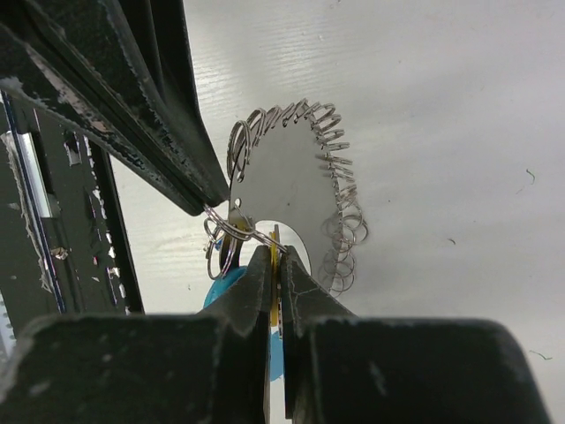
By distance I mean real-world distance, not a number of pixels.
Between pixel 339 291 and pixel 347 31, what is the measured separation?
7.39 inches

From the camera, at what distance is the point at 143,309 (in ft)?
0.96

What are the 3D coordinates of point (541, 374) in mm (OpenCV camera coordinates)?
(196, 122, 258)

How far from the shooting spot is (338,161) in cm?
24.8

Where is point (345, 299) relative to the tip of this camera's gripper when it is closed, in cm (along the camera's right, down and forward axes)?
(5.1, 4.9, 11.7)

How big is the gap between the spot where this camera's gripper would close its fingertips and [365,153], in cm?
12.9

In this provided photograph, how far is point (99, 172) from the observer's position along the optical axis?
10.67 inches

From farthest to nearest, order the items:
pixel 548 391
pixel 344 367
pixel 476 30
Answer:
pixel 548 391 → pixel 476 30 → pixel 344 367

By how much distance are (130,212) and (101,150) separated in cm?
5.3

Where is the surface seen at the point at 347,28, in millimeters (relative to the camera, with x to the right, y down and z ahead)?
(44, -126, 234)

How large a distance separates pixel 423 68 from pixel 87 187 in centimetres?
26.6

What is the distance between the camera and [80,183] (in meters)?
0.27

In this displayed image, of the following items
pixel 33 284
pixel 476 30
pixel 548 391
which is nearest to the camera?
pixel 476 30

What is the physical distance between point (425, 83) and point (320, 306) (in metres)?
0.21

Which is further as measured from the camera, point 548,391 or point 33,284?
point 33,284

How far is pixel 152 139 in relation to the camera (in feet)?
0.27

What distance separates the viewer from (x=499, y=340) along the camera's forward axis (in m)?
0.03

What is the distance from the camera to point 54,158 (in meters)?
0.27

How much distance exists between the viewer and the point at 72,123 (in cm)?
7.4

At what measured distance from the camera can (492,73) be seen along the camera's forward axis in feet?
0.75

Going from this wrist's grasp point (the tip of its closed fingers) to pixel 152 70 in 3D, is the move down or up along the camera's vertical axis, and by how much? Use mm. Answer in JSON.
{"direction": "up", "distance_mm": 52}

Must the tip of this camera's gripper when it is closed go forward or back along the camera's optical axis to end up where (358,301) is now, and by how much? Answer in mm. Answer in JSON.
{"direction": "forward", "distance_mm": 116}

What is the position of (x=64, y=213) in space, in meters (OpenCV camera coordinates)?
(-0.178, 0.000, 0.279)

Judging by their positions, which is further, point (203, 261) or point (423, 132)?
point (203, 261)

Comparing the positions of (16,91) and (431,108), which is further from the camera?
(431,108)

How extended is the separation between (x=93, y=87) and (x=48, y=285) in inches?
11.16
